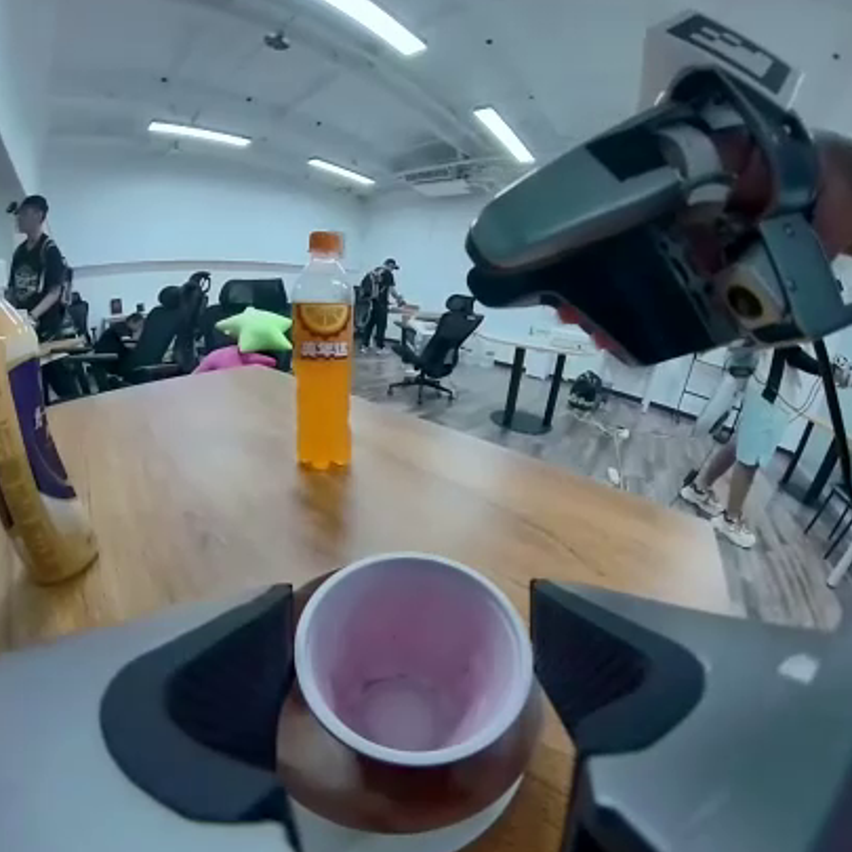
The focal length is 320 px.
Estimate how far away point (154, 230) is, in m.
3.380
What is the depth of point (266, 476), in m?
0.323
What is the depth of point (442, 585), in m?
0.119
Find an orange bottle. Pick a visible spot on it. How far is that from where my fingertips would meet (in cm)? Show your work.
Where the fingertips would meet: pixel (441, 582), depth ~ 11.0 cm
Orange bottle: pixel (322, 297), depth ~ 27.5 cm
Ahead = object depth - fingertip depth = 27.5 - 11.0 = 16.5 cm
Right of the fingertips ~ -9.9 cm
Down from the fingertips ~ -18.4 cm
Total distance = sqrt(ahead**2 + right**2 + down**2) = sqrt(16.5**2 + (-9.9)**2 + (-18.4)**2) = 26.6 cm
